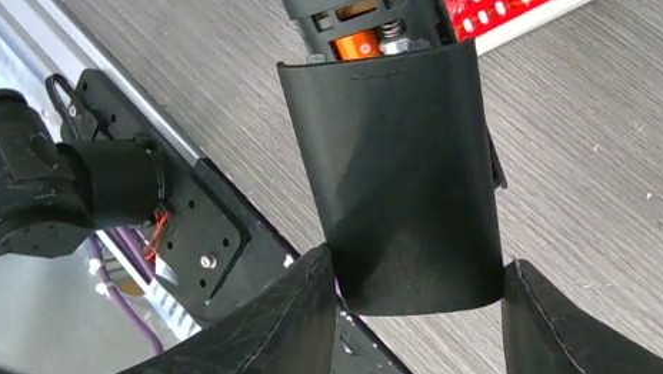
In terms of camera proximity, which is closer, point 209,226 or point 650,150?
point 650,150

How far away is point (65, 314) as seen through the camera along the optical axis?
57.7 cm

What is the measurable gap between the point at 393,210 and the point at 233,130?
318mm

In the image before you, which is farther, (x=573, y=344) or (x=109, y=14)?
(x=109, y=14)

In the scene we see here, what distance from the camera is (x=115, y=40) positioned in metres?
0.502

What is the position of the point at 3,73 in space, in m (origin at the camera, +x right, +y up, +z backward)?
(-0.281, 0.099, -0.590)

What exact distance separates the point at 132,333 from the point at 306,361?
1.475 feet

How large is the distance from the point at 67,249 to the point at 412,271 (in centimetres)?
33.9

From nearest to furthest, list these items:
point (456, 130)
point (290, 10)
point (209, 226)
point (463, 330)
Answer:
1. point (456, 130)
2. point (290, 10)
3. point (463, 330)
4. point (209, 226)

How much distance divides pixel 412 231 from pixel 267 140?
295 mm

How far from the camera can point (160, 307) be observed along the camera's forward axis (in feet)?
1.631

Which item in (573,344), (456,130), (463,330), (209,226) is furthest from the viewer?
(209,226)

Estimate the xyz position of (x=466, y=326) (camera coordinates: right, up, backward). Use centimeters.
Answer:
(7.8, -8.0, -34.5)

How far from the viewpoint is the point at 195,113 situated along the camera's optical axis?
45.9cm

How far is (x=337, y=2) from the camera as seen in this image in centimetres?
14.9

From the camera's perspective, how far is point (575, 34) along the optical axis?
0.292 m

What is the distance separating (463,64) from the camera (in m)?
0.122

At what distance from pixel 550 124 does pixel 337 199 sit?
20.4 cm

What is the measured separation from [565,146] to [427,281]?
0.194 meters

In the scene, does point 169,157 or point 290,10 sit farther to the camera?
point 169,157

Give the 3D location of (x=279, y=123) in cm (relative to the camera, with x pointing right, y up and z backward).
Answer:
(-3.2, 4.1, -41.2)

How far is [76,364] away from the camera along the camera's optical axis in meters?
0.575

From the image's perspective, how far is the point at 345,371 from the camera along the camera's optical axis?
39.9 centimetres
